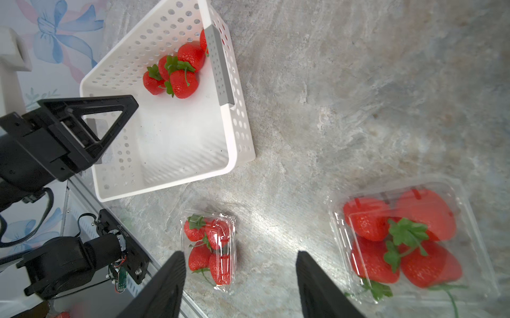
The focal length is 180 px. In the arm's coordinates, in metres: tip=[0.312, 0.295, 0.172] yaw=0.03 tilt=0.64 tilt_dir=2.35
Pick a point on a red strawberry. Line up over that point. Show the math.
Red strawberry: at (367, 212)
Going straight down, the gripper lands at: (298, 198)
Error right in the picture: about 0.071 m
Error up in the picture: about 0.002 m
Picture right, in the arm's axes = (cos(yaw), sin(yaw)) = (cos(0.03), sin(0.03)) = (1.000, 0.030)
Picture up, in the arm's axes = (-sin(yaw), cos(yaw)) = (-0.030, 1.000)
Move = error right * picture right + error up * picture up = 0.071 * (1.000, 0.030) + 0.002 * (-0.030, 1.000) = (0.071, 0.004) m
Target = tip + move = (0.312, 0.295) + (0.071, 0.004) = (0.383, 0.299) m
Distance to move = sqrt(0.071^2 + 0.004^2) = 0.071 m
Already lined up (within 0.02 m)? 0.071 >= 0.02, so no
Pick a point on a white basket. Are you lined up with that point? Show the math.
White basket: at (183, 140)
Going straight down, the gripper lands at: (298, 198)
Error right in the picture: about -0.202 m
Error up in the picture: about 0.078 m
Picture right, in the arm's axes = (cos(yaw), sin(yaw)) = (cos(0.03), sin(0.03)) = (1.000, 0.030)
Picture up, in the arm's axes = (-sin(yaw), cos(yaw)) = (-0.030, 1.000)
Move = error right * picture right + error up * picture up = -0.202 * (1.000, 0.030) + 0.078 * (-0.030, 1.000) = (-0.204, 0.072) m
Target = tip + move = (0.312, 0.295) + (-0.204, 0.072) = (0.108, 0.367) m
Distance to move = sqrt((-0.204)^2 + 0.072^2) = 0.216 m
Lined up (within 0.02 m)? 0.216 >= 0.02, so no
